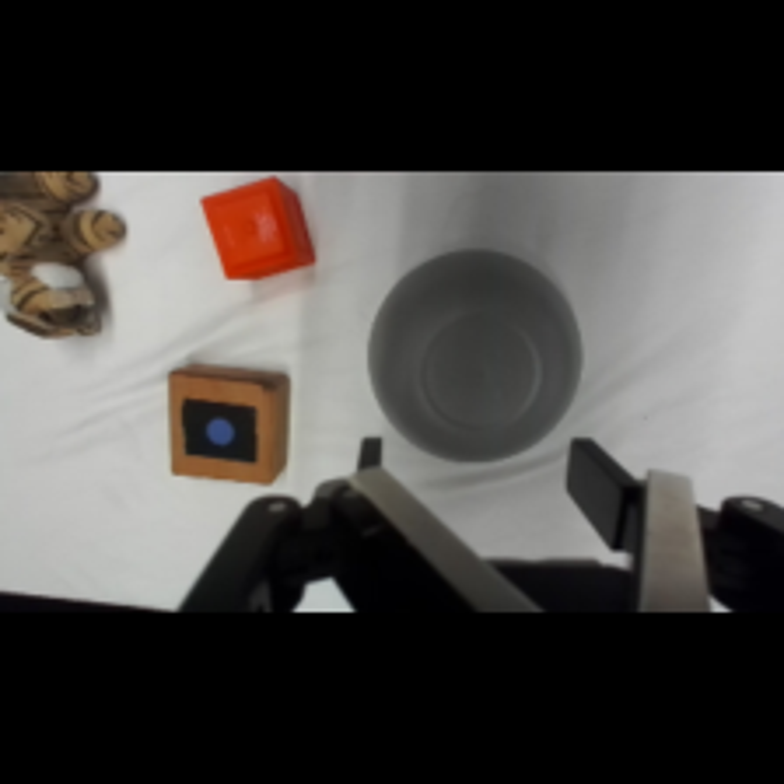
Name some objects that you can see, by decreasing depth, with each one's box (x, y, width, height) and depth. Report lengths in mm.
wooden block: [172, 364, 118, 119], 346 mm
tiger plush toy: [0, 172, 126, 168], 315 mm
red cube: [203, 178, 112, 102], 295 mm
gray bowl: [371, 252, 210, 210], 291 mm

